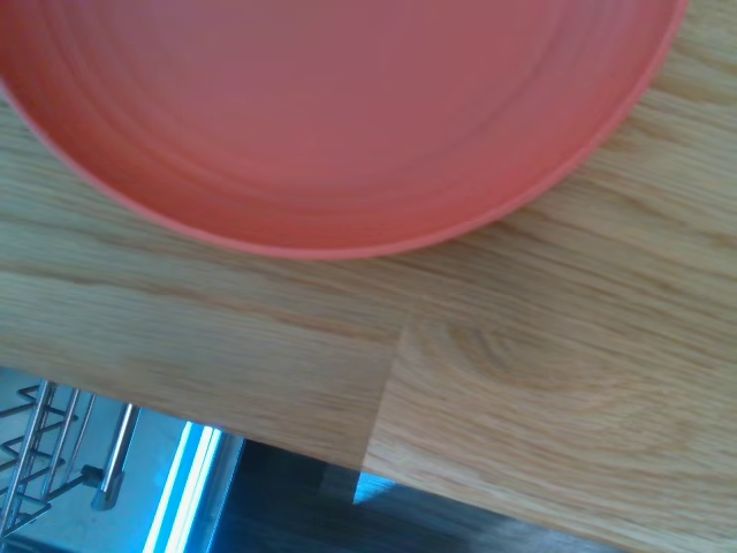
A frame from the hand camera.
Operator: Under 20 inches from the camera, the plate at 346,114? (yes/no)
Robot: Yes.
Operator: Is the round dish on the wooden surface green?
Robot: No, the round dish is a coral-red colour.
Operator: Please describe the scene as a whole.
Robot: A round, reddish dish, partly cut off by the top of the frame, sits on a light wooden surface with visible grain. Beyond the edge of the surface, at the lower left, there is a metal wire rack beside a bright bluish-white reflection. A dark area is visible below the surface near the bottom of the image.
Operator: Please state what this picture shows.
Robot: The picture shows part of a round, coral-red dish resting on a light wooden surface, with a metal wire rack visible below its edge.
